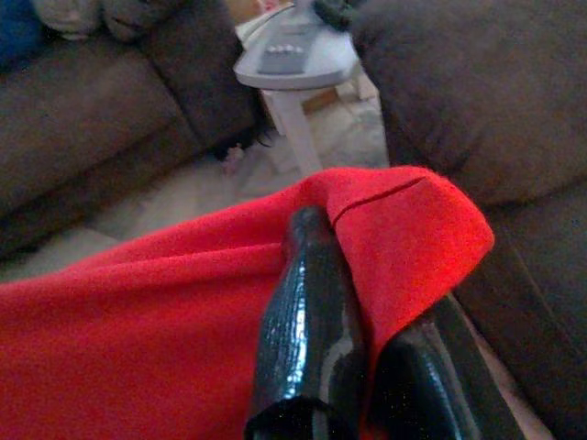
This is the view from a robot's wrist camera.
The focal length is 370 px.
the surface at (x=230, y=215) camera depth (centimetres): 10.8
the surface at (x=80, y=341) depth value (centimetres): 8.7
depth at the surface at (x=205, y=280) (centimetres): 9.1
